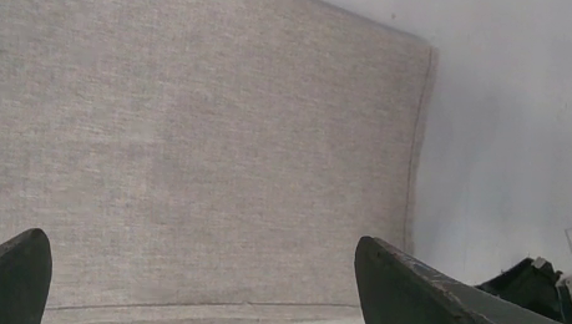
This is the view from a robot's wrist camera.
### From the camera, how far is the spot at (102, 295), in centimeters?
Approx. 32.1 cm.

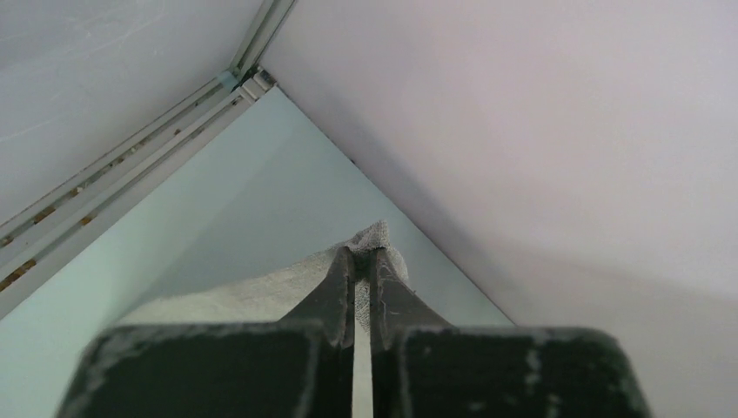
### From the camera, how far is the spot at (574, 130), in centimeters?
Approx. 48.8 cm.

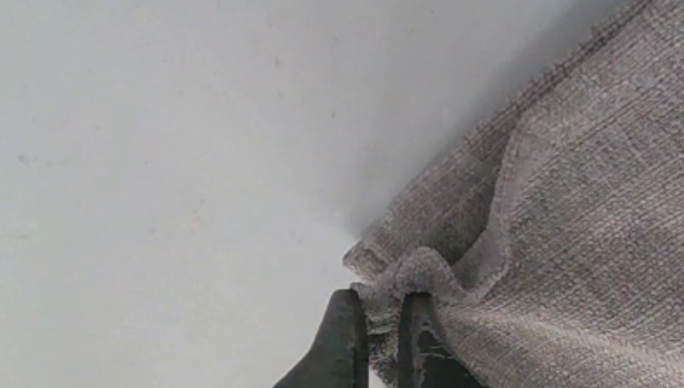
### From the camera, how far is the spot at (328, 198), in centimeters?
Approx. 15.6 cm.

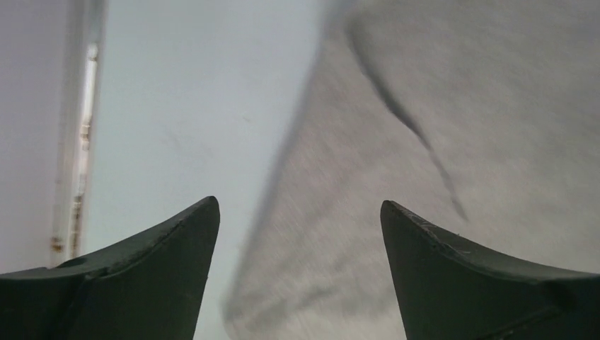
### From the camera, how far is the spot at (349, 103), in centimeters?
Approx. 24.3 cm.

